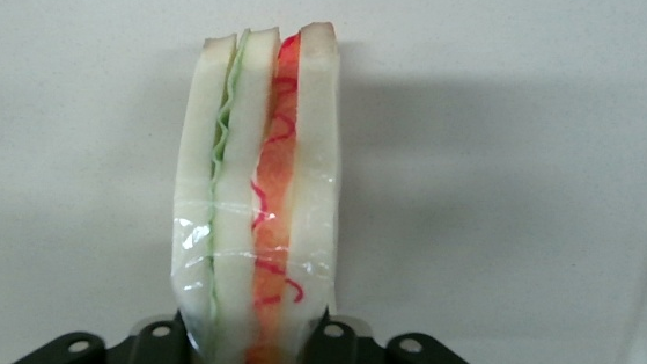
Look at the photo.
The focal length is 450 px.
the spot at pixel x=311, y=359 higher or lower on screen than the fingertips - lower
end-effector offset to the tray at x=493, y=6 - 3.7 inches right, 4.2 inches up, 1.5 inches forward
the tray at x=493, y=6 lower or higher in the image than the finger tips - higher
